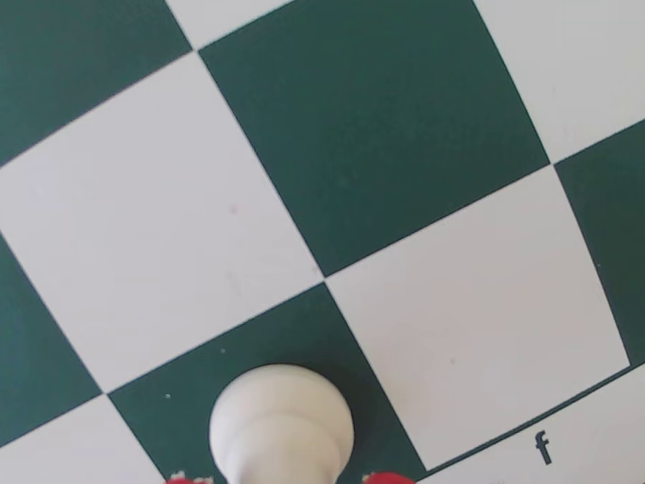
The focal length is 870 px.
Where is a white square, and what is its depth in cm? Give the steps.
Position in the image: (472, 363)
Edge pixels: (376, 375), (592, 265)
Size in pixels = √((592 − 376)² + (375 − 265)²) = 242 px
True size ≈ 3.6 cm
Distance from the camera = focal length × true size / size in pixels = 870 × 3.6 / 242 = 12.9 cm
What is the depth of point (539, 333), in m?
0.12
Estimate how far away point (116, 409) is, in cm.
12.6
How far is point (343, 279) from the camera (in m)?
0.12
